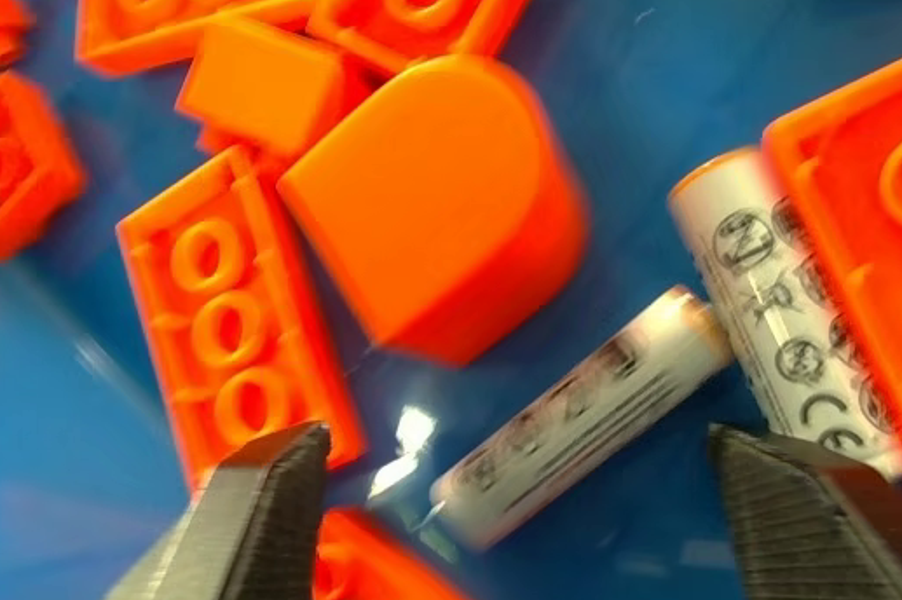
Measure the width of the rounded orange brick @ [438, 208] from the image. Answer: My estimate is 3.7 centimetres.
